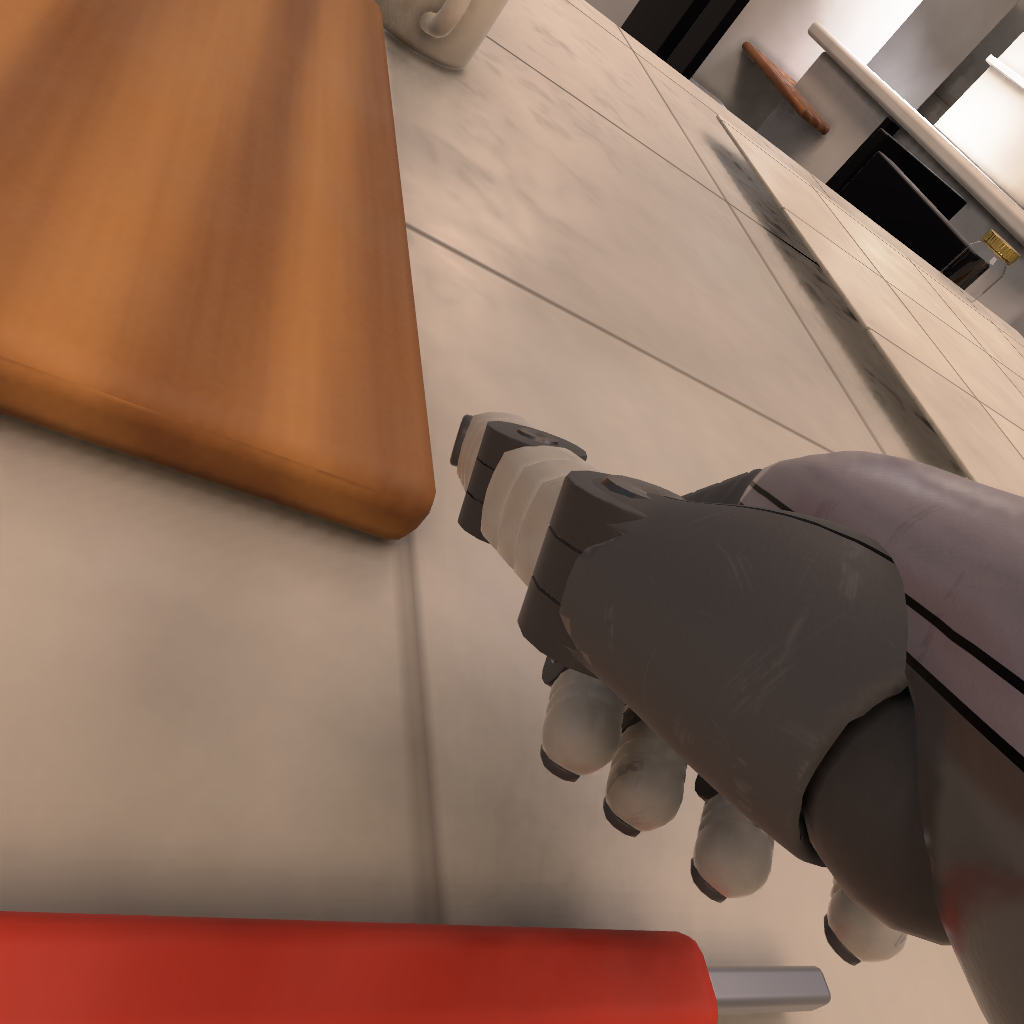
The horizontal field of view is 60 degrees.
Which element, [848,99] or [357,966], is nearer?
[357,966]

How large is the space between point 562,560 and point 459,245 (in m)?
0.291

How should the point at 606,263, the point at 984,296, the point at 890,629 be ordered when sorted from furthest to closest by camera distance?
the point at 984,296 > the point at 606,263 > the point at 890,629

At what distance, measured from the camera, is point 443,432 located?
0.273 m

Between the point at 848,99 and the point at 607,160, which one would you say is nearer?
the point at 607,160

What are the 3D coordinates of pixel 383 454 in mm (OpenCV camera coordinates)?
(-31, -14, 211)

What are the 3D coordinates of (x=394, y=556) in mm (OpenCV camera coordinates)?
(-30, 11, 223)

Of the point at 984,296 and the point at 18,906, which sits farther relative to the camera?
the point at 984,296

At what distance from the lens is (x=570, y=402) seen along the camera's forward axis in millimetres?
337

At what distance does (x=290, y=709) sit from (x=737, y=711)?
0.118 meters

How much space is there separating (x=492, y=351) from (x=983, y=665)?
0.275 meters

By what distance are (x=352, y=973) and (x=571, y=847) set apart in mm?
74

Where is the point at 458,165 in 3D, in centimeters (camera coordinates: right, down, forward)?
(-2.6, -16.9, 43.1)

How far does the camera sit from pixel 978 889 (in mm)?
57

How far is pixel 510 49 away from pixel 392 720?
601 millimetres

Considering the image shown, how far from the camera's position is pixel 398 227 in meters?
0.296

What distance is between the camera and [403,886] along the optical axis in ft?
0.545

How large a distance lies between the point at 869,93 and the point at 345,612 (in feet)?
13.211

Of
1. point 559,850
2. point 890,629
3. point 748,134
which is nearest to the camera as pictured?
point 890,629

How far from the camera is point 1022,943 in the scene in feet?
0.176

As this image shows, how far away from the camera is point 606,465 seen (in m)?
0.321

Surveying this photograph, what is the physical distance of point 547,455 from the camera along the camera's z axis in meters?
0.128

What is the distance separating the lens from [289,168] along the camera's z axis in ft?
0.906
